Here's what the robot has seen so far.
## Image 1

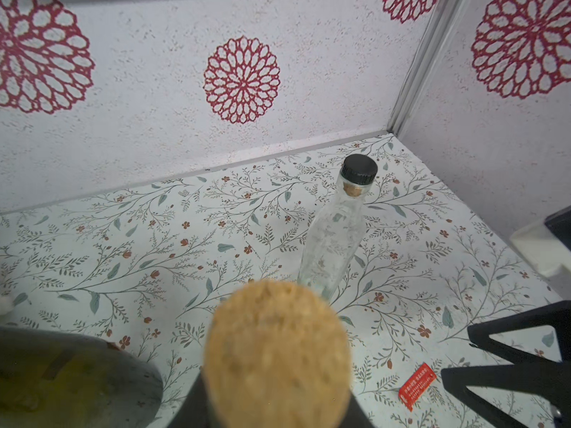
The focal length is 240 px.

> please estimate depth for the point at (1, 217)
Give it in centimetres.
Approx. 46.3 cm.
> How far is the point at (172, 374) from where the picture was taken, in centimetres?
Approx. 33.3 cm.
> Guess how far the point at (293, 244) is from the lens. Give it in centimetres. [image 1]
Approx. 47.4 cm.
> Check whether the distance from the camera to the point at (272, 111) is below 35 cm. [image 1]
Nope.
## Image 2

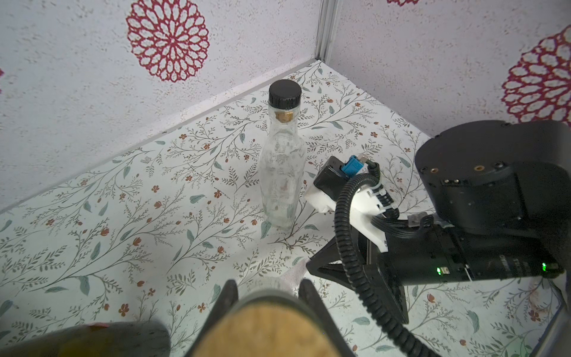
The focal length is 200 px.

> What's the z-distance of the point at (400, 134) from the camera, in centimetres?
Approx. 48.6 cm.
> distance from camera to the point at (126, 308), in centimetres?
Approx. 32.6 cm.
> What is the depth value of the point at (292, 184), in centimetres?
Approx. 26.5 cm.
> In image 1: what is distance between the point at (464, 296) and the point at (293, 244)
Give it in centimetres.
Approx. 30.9 cm.
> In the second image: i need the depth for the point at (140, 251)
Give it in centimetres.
Approx. 37.0 cm.
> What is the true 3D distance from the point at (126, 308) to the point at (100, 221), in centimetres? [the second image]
Approx. 17.5 cm.
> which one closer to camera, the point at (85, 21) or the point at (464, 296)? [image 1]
The point at (85, 21).
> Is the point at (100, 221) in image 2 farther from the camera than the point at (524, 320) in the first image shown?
Yep.
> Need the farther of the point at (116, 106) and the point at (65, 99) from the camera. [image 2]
The point at (116, 106).
